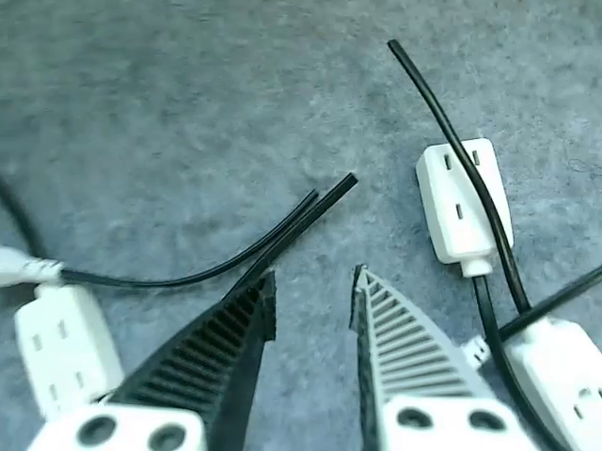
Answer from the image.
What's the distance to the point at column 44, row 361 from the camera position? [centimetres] About 18.3 centimetres
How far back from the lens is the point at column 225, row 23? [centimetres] About 22.1 centimetres
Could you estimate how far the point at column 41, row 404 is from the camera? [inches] About 7.0 inches
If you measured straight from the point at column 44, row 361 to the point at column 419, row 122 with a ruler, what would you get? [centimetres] About 20.0 centimetres
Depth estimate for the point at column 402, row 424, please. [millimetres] About 74 millimetres
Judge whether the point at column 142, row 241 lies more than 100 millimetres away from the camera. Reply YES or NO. YES
